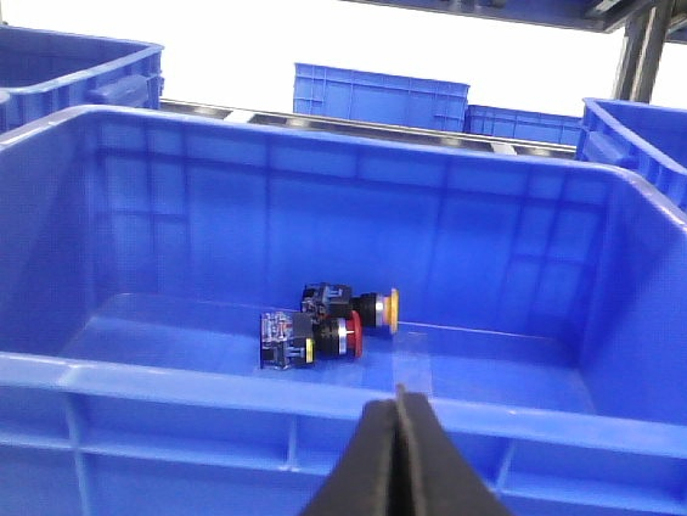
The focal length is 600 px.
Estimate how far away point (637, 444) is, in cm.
18.5
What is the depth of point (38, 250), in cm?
40.1
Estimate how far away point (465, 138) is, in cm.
115.0
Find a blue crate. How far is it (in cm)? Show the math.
Location: (431, 104)
Edges: (294, 87), (464, 108)
Span in the image = sqrt((464 - 294)**2 + (108 - 87)**2) = 171 px
True span ~ 42.4 cm
Depth = focal length * true span / span in the image = 600 * 42.4 / 171 = 148.8 cm
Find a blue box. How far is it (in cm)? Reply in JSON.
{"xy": [123, 76], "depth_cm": 64.0}
